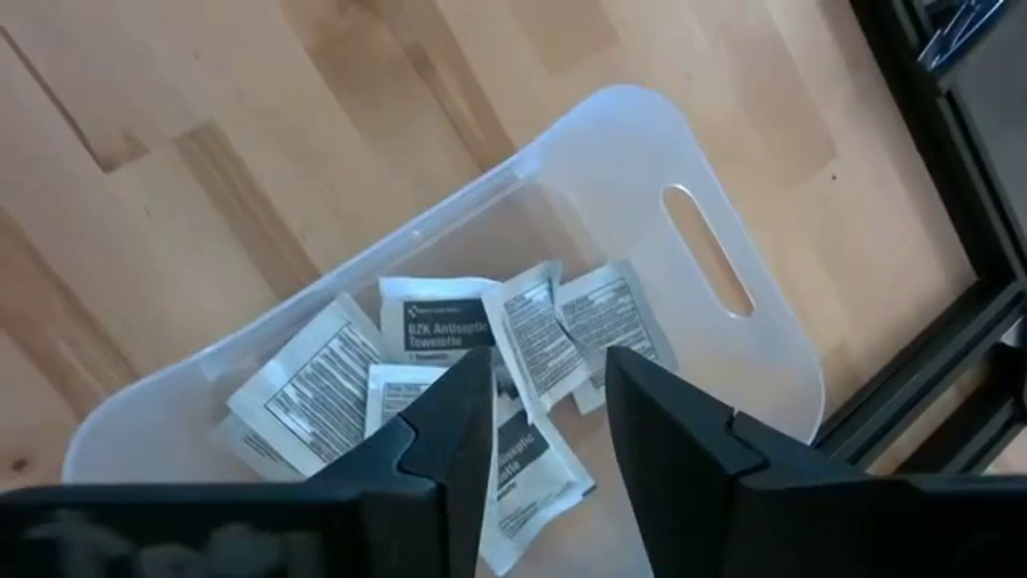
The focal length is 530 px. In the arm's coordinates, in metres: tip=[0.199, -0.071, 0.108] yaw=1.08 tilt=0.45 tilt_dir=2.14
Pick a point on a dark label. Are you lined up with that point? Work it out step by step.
Dark label: pixel (443, 323)
Where the gripper would land: (476, 339)
Gap right in the picture ≈ -0.014 m
Gap up in the picture ≈ 0.006 m
Picture right, in the arm's axes = (cos(yaw), sin(yaw)) = (cos(1.08), sin(1.08)) = (0.471, 0.882)
Picture up, in the arm's axes = (-sin(yaw), cos(yaw)) = (-0.882, 0.471)
Move = gap right × picture right + gap up × picture up = -0.014 × (0.471, 0.882) + 0.006 × (-0.882, 0.471) = (-0.012, -0.010) m
Goal = tip + move = (0.199, -0.071) + (-0.012, -0.010) = (0.187, -0.081) m
Length of the move = √((-0.012)² + (-0.010)²) = 0.016 m
Lined up (within 0.02 m)? 0.016 < 0.02, so yes
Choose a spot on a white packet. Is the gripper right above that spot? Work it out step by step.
White packet: pixel (300, 402)
Where the gripper would land: (476, 339)
Gap right in the picture ≈ -0.066 m
Gap up in the picture ≈ -0.021 m
Picture right, in the arm's axes = (cos(yaw), sin(yaw)) = (cos(1.08), sin(1.08)) = (0.471, 0.882)
Picture up, in the arm's axes = (-sin(yaw), cos(yaw)) = (-0.882, 0.471)
Move = gap right × picture right + gap up × picture up = -0.066 × (0.471, 0.882) + (-0.021) × (-0.882, 0.471) = (-0.013, -0.068) m
Goal = tip + move = (0.199, -0.071) + (-0.013, -0.068) = (0.186, -0.139) m
Length of the move = √((-0.013)² + (-0.068)²) = 0.069 m
Lined up (within 0.02 m)? 0.069 ≥ 0.02, so no
